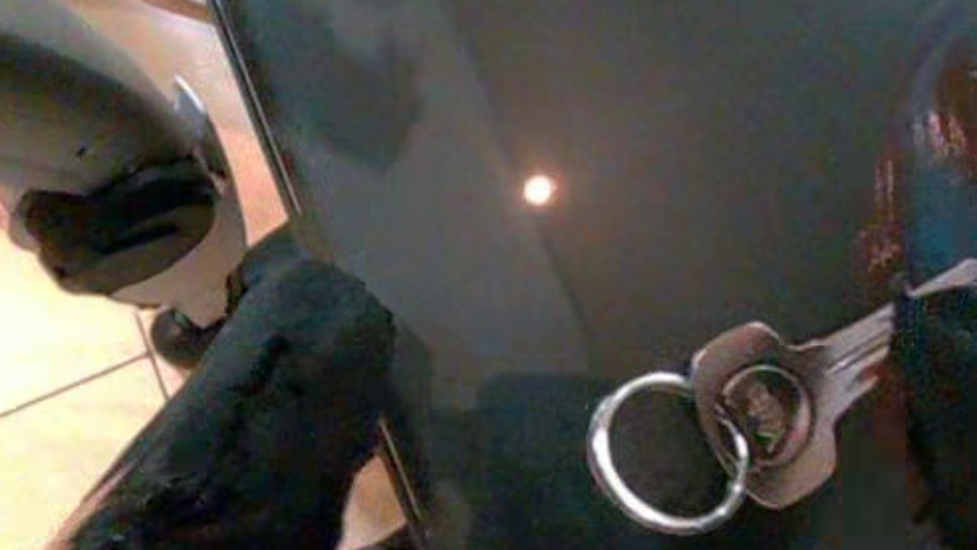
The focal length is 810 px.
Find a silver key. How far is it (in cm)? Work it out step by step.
Location: (779, 394)
Edges: (792, 345), (812, 493)
Size in pixels = √((812 - 792)² + (493 - 345)²) = 149 px
Physical size ≈ 2.2 cm
Depth = focal length · physical size / size in pixels = 810 · 2.2 / 149 = 12.0 cm
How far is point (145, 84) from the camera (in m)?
0.347
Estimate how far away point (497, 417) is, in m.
0.123
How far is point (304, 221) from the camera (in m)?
0.130
